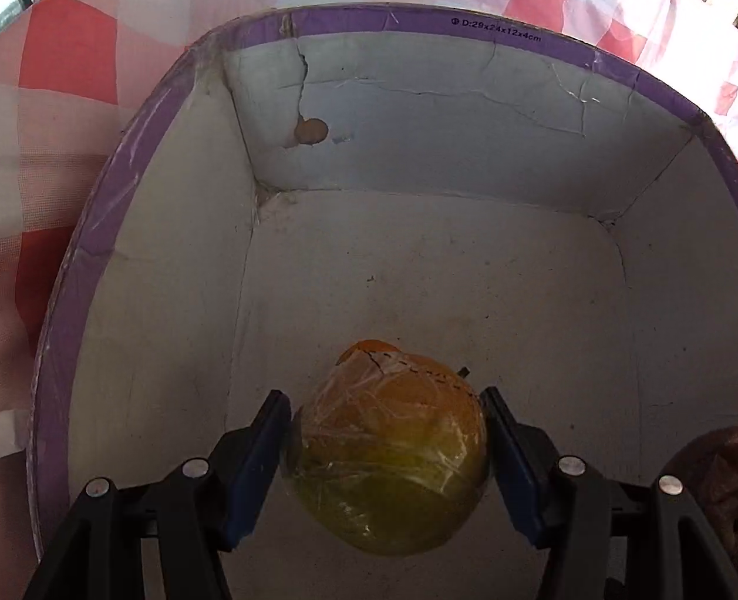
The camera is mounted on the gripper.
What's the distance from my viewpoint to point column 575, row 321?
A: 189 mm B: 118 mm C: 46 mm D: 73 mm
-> A
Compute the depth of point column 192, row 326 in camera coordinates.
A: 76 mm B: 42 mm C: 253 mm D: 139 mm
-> D
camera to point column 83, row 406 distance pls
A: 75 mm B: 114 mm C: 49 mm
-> A
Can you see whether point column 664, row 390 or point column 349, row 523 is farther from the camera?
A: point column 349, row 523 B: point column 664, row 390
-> B
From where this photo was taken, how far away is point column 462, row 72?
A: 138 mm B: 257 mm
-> A
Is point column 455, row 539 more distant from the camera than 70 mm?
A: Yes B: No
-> A
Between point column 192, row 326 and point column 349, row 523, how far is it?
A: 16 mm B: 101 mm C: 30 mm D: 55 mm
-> B
